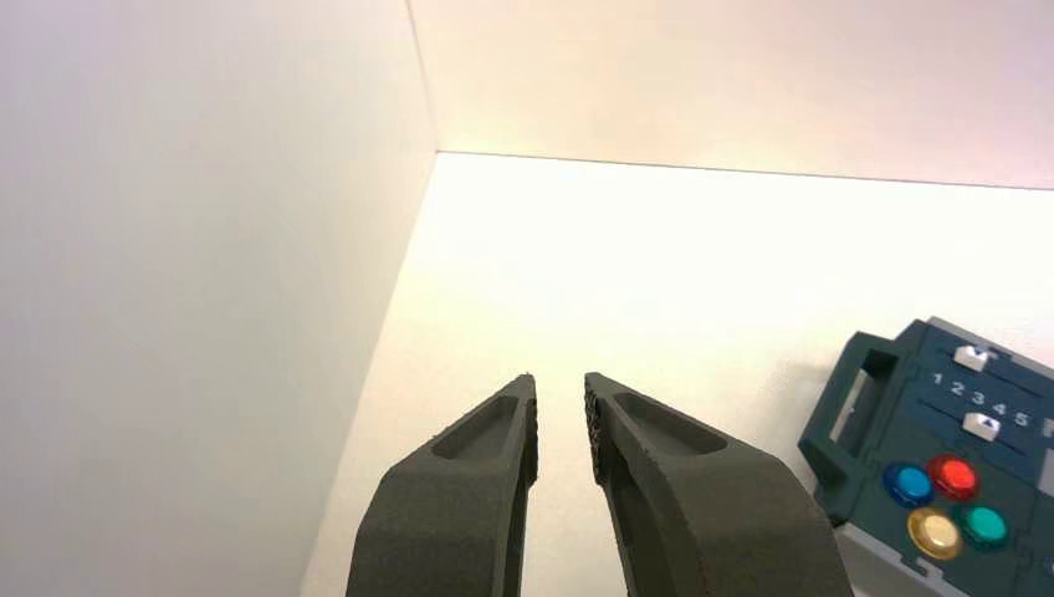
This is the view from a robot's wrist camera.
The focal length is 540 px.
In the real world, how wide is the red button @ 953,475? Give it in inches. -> 1 inch.
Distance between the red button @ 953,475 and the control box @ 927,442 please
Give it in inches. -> 1 inch.
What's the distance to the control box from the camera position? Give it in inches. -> 16 inches.
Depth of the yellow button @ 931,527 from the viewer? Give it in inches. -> 14 inches.
